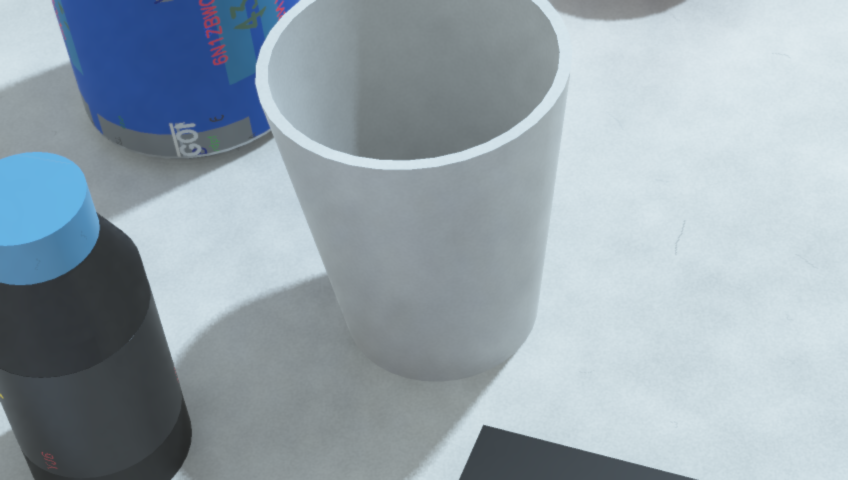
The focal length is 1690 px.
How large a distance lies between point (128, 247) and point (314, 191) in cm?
4.6

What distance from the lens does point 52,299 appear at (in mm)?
386

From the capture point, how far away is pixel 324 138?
1.467 ft

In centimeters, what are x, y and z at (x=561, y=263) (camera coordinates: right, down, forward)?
(3.9, 0.7, 48.2)

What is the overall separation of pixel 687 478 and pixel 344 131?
128 millimetres

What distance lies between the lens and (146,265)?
495 mm

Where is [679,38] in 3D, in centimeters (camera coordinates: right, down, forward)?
(8.2, -6.5, 54.5)

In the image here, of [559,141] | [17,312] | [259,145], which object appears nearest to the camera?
[17,312]

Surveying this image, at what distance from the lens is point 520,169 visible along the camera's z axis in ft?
1.304

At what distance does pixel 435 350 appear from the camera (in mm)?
443

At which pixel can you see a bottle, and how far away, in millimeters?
(81, 335), 390 millimeters

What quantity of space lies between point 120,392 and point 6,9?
224 millimetres

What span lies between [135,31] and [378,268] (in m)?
0.118

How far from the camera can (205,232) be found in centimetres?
50.3

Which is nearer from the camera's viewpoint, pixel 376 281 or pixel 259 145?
pixel 376 281

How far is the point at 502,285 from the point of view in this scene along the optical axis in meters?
0.430

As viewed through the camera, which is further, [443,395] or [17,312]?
[443,395]

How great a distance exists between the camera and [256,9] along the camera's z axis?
1.620 ft
